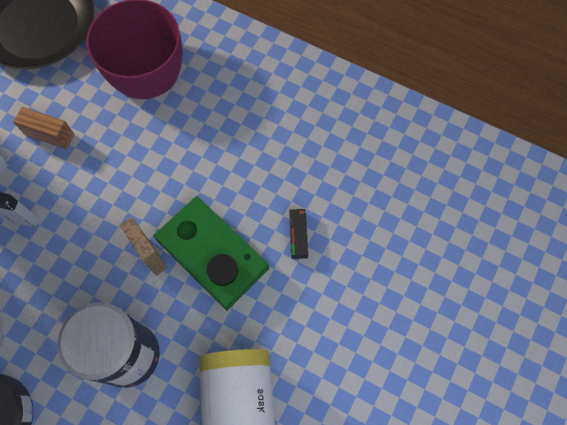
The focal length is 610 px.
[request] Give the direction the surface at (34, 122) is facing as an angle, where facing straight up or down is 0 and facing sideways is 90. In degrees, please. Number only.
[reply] 1
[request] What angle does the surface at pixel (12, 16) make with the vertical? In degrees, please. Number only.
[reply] 90
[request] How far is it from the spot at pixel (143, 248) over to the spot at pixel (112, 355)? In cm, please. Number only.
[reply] 12
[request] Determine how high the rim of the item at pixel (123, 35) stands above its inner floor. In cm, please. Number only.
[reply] 6
